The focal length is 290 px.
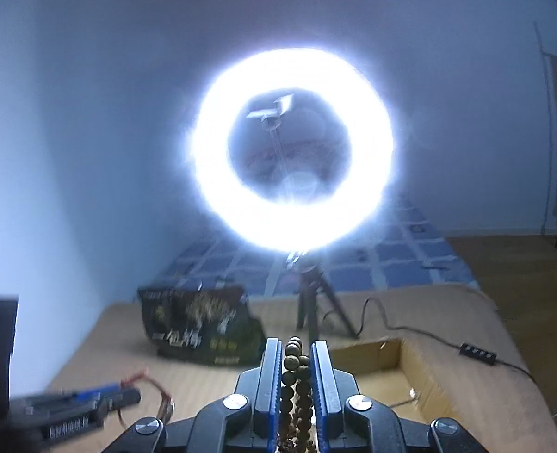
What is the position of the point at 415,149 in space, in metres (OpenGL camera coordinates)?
(0.783, 0.474, -1.485)

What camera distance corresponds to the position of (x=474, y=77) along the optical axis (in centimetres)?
123.1

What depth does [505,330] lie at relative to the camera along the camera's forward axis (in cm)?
40.0

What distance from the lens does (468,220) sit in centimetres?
154.5

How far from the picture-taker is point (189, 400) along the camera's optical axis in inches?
15.43

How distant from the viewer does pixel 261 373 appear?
0.289ft

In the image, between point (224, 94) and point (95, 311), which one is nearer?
point (224, 94)

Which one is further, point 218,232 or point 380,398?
point 218,232

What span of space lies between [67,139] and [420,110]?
1640mm

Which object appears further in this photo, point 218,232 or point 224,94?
point 218,232

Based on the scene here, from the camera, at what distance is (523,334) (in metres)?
0.719

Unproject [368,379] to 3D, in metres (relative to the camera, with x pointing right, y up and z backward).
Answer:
(0.139, -0.231, -0.375)

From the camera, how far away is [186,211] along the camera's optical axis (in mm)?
1215

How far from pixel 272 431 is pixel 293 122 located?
1.137 feet

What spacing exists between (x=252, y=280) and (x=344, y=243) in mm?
346

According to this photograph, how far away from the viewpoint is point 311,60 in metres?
0.300

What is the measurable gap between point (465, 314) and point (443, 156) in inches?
51.24

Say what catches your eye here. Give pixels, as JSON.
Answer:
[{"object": "brown wooden bead string", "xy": [296, 395]}]
